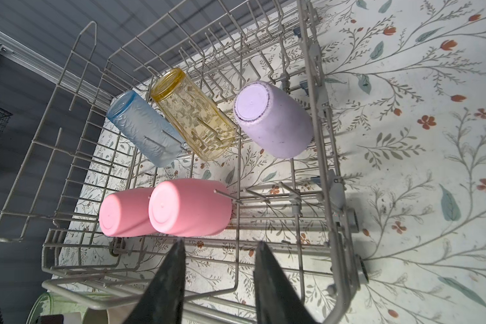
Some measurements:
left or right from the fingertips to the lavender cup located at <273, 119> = Right
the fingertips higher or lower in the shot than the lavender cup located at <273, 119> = Lower
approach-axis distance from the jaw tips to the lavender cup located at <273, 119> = 6.1 inches
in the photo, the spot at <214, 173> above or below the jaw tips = Above
